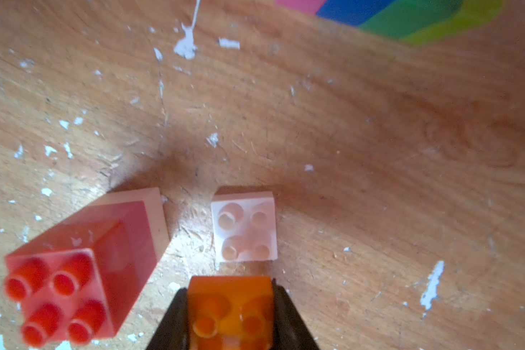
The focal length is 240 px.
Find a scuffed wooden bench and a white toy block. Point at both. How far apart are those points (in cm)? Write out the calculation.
Scuffed wooden bench: pixel (379, 176), depth ≈ 12.2 cm
White toy block: pixel (244, 230), depth ≈ 12.7 cm
Difference in the image plane ≈ 7.3 cm
Depth difference = 12.7 - 12.2 = 0.5 cm
Distance = √(difference in the image plane² + depth difference²) = √(7.3² + 0.5²) = 7.3 cm
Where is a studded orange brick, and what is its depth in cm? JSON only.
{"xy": [231, 328], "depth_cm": 8.6}
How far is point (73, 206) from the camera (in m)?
0.138
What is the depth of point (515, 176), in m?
0.117
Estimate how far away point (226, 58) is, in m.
0.117
